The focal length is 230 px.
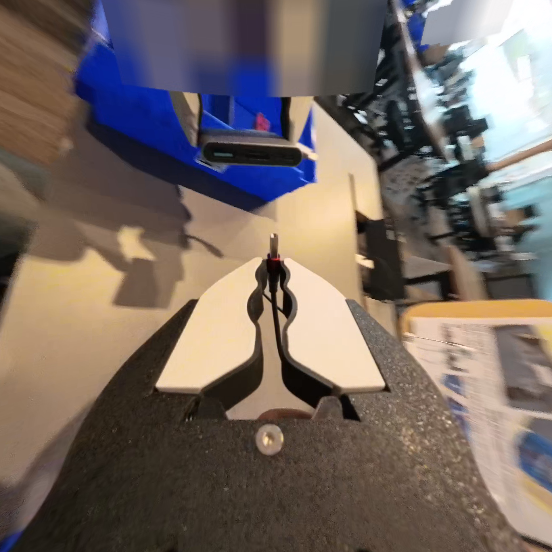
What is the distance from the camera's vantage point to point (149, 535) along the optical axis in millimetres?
38

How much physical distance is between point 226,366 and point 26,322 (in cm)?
23.8

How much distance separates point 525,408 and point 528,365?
0.203 feet

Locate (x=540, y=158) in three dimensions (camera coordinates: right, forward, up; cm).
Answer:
(556.7, 487.2, 247.7)

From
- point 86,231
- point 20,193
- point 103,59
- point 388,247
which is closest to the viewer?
point 103,59

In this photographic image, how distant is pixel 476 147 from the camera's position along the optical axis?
373.3 cm

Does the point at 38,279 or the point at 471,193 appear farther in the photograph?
the point at 471,193

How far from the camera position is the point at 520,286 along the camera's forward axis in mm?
1837

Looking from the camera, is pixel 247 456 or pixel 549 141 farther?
pixel 549 141

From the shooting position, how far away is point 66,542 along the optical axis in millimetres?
38

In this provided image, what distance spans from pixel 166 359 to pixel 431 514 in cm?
7.0

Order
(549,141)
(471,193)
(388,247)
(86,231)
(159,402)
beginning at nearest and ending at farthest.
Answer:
(159,402), (86,231), (388,247), (471,193), (549,141)

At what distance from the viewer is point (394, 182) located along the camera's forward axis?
2.69 metres

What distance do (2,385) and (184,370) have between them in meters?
0.23

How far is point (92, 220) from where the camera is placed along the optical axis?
24.6cm

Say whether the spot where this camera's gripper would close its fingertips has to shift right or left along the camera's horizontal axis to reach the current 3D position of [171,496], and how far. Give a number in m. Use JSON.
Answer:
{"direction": "left", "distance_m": 0.017}

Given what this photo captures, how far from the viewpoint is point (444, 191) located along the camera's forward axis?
331.6 centimetres

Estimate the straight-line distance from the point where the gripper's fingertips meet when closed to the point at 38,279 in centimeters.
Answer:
22.3

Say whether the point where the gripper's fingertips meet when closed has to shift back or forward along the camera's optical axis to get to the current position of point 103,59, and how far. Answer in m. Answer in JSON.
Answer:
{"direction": "forward", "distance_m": 0.058}

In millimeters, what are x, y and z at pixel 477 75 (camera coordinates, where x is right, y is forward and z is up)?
(3651, 4192, 3625)

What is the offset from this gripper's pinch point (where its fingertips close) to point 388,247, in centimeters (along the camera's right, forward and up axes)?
(33.1, 53.0, 7.5)

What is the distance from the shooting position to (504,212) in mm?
4473

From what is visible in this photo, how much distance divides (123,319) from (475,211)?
4533mm

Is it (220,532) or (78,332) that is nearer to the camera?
(220,532)

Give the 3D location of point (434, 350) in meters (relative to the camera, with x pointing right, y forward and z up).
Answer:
(0.286, 0.417, -0.133)

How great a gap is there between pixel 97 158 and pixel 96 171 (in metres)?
0.02

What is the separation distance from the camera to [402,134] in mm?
2491
